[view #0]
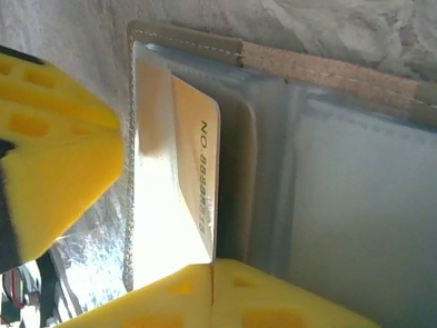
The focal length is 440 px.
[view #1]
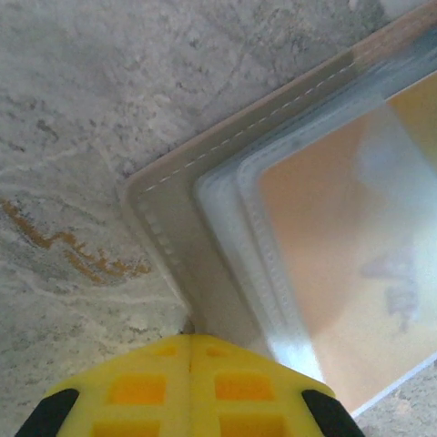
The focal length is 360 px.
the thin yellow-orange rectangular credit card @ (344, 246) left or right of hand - Right.
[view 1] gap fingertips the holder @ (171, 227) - 3.6 centimetres.
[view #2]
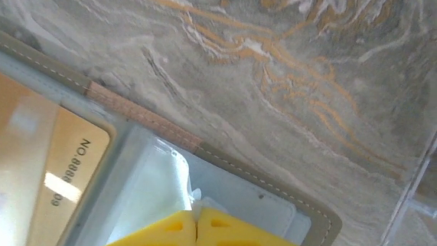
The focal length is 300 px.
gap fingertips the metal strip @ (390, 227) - 7.4 centimetres.
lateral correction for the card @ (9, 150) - Left.
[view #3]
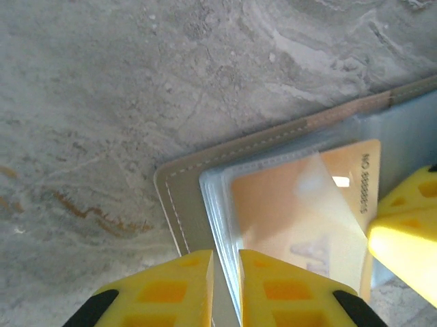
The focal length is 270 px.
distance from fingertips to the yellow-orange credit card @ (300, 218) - 3.3 centimetres.
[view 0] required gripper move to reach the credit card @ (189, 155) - Left: 0.5 centimetres; up: 2.1 centimetres; forward: 2.0 centimetres.
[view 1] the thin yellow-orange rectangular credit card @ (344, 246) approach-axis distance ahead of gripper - 1.0 centimetres.
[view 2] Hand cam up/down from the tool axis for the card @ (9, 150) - Up.
